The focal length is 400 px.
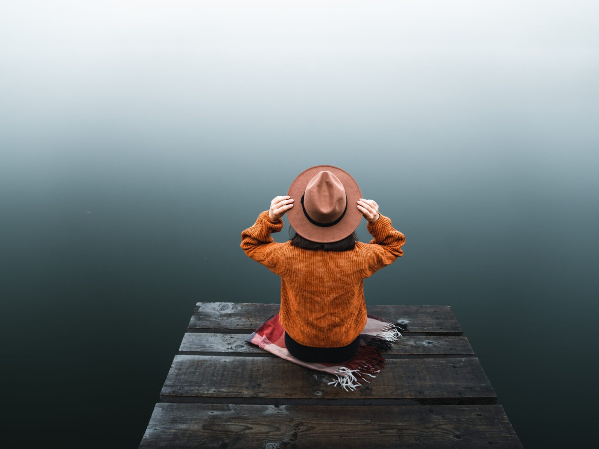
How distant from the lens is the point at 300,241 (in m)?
1.57

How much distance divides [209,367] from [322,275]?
0.77m

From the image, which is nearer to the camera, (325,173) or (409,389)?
(325,173)

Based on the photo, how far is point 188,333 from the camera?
2144mm

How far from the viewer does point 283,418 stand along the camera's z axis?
1.62m

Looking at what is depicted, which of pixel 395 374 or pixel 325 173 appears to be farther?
pixel 395 374

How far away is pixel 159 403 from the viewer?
1.70 meters

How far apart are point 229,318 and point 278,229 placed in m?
0.83

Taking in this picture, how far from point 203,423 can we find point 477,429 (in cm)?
109

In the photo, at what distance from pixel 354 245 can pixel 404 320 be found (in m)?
0.89

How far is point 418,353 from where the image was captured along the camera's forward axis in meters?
2.00

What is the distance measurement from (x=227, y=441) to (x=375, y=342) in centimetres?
85

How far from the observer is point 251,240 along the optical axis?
5.42 feet

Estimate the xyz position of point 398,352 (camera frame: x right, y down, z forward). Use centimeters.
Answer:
(49, 64, 201)

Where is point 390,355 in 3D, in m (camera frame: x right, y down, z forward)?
(0.45, 0.65, 1.99)

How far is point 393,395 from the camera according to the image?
174 cm

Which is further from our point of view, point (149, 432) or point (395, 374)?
point (395, 374)

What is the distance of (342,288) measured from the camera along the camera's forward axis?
5.22ft

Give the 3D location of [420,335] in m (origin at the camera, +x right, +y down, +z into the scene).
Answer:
(0.65, 0.60, 2.16)

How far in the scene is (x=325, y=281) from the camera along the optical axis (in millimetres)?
1572

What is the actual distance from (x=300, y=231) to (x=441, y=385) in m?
0.98
